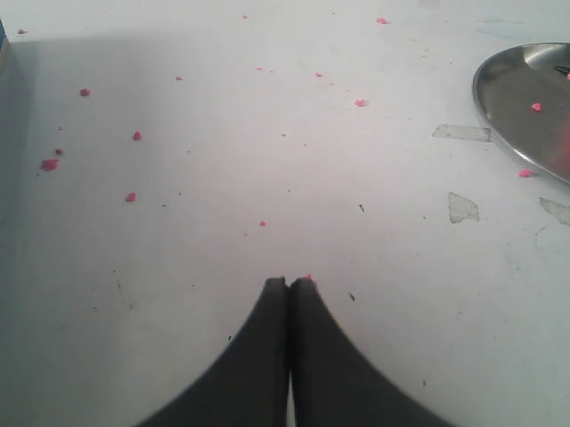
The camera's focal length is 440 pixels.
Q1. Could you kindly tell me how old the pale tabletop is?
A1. I'm sorry, but I can't tell the tabletop's age from the photo.

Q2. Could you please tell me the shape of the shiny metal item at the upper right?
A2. Round, with a curved rim

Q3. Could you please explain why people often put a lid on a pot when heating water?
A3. A lid keeps heat and steam in, so the water boils sooner.

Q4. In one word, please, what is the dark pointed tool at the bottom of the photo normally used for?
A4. Gripping

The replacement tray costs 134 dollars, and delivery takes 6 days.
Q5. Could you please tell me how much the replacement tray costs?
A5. 134 dollars

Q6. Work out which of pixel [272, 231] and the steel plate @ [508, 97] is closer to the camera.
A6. pixel [272, 231]

